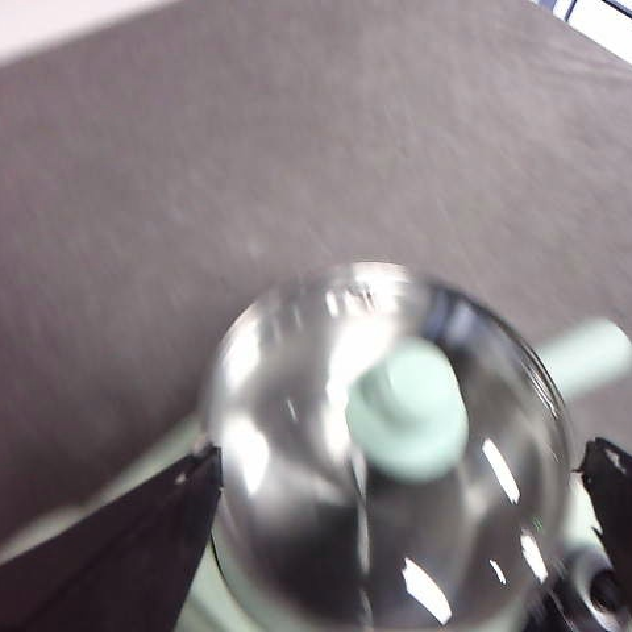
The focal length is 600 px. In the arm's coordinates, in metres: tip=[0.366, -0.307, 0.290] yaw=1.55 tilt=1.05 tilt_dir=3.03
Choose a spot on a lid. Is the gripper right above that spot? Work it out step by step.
Lid: at (385, 420)
Where the gripper would land: (357, 605)
Offset right in the image ~ 0.005 m
Offset up in the image ~ 0.056 m
Image right, in the arm's axes = (cos(yaw), sin(yaw)) = (cos(1.55), sin(1.55)) = (0.021, 1.000)
Image up, in the arm's axes = (-sin(yaw), cos(yaw)) = (-1.000, 0.021)
Move = offset right * image right + offset up * image up = 0.005 * (0.021, 1.000) + 0.056 * (-1.000, 0.021) = (-0.056, 0.006) m
Target = tip + move = (0.366, -0.307) + (-0.056, 0.006) = (0.310, -0.301) m
Length of the move = sqrt((-0.056)**2 + 0.006**2) = 0.056 m
Lined up (within 0.02 m)? 0.056 >= 0.02, so no
